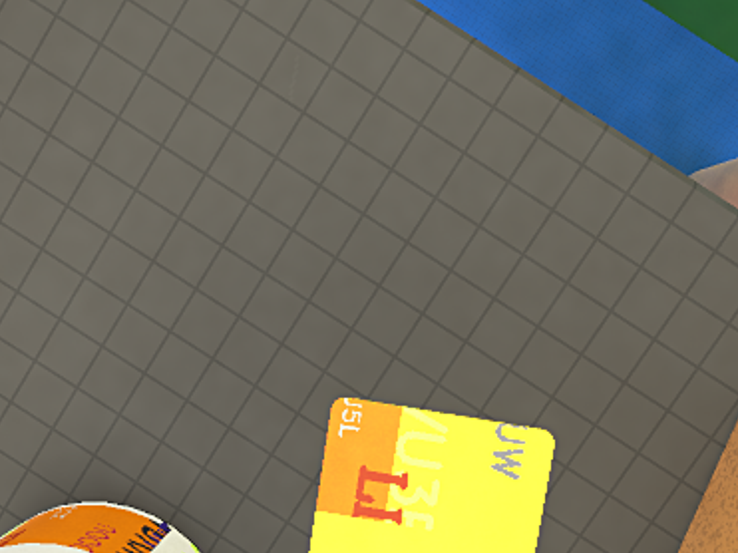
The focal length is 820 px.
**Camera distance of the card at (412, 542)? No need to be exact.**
~195 millimeters

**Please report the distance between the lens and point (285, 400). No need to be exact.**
~198 millimeters

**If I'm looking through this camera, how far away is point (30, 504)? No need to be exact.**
~203 millimeters

